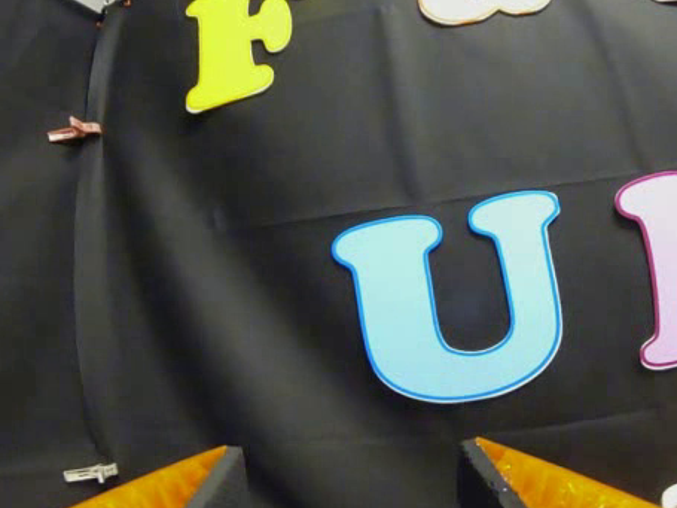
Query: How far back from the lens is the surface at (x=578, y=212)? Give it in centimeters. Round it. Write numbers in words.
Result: Sixty centimetres.
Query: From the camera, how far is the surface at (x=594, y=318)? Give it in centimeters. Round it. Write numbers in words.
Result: Fifty-seven centimetres.
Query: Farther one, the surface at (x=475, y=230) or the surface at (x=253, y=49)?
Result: The surface at (x=253, y=49).
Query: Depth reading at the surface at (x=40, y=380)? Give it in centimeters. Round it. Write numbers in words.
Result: Sixty-seven centimetres.
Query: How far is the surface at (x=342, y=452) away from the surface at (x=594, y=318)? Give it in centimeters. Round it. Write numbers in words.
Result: Forty-two centimetres.
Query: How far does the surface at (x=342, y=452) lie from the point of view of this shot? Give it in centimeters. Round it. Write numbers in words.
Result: Sixty-five centimetres.
